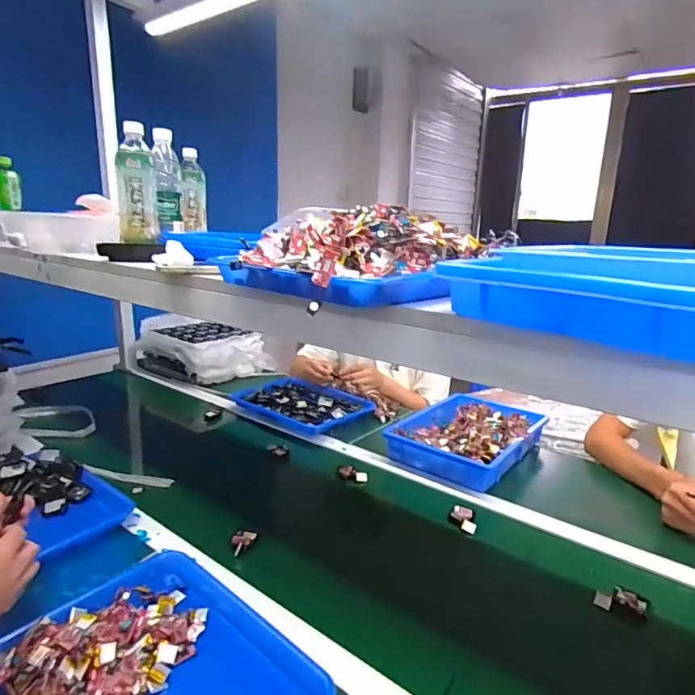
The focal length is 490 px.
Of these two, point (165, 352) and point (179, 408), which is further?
point (179, 408)

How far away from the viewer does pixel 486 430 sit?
1019 mm

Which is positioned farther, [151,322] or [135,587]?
[151,322]

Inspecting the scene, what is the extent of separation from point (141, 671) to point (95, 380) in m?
1.077

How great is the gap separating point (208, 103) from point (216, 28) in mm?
235

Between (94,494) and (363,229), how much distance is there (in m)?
0.694

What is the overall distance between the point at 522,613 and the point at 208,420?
2.587 feet

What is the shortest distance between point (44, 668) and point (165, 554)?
0.605 feet

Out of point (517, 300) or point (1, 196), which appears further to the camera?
point (1, 196)

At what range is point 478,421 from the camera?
1.066 m

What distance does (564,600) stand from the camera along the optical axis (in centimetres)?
71.1

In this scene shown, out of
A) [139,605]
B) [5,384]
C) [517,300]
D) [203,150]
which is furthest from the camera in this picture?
[203,150]

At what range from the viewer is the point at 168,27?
135.7cm

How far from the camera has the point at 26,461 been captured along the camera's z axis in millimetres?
851

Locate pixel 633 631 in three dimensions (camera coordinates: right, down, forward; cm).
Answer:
(39.5, 39.3, 67.4)

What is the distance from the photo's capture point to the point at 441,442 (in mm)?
992

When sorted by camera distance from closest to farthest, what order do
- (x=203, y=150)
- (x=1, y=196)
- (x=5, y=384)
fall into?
(x=5, y=384), (x=1, y=196), (x=203, y=150)

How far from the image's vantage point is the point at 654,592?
0.930m

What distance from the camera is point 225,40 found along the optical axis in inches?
64.07

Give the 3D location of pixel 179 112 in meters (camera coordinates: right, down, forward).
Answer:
(-0.509, -0.713, 1.479)

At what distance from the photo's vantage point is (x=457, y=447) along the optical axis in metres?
0.977

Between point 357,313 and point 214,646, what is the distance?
1.394 feet

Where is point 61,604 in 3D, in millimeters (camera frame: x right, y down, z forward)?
(-353, 317, 601)
